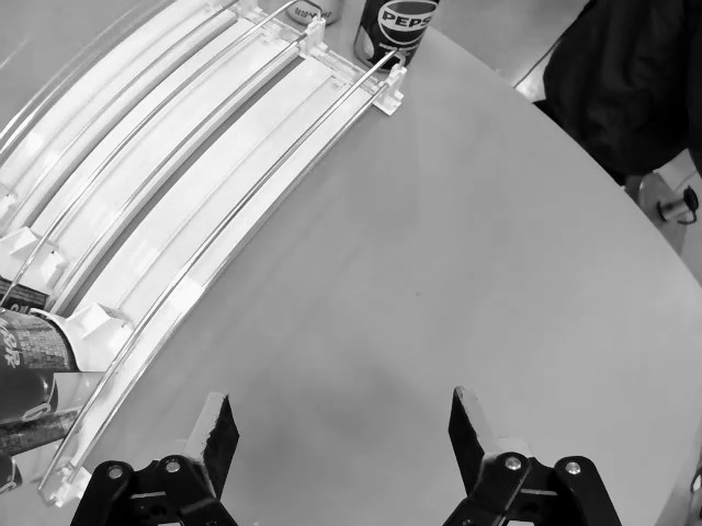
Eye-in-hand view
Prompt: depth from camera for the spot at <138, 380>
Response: 22.2 cm

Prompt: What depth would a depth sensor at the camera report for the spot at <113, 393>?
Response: 21.1 cm

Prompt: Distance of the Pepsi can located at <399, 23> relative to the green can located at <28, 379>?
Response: 30.5 cm

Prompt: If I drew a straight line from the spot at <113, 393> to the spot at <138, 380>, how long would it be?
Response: 2.0 cm

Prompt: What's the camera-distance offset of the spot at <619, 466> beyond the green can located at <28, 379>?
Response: 15.6 cm

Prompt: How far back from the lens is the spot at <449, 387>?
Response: 25.7 cm

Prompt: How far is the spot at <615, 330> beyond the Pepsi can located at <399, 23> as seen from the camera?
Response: 4.6 cm

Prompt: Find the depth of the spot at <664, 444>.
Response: 28.4 cm

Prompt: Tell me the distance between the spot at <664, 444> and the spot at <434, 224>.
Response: 33.3 cm

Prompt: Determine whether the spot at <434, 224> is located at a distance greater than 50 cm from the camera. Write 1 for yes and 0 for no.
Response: 0

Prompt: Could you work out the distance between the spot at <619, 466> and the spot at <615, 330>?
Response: 12.7 cm

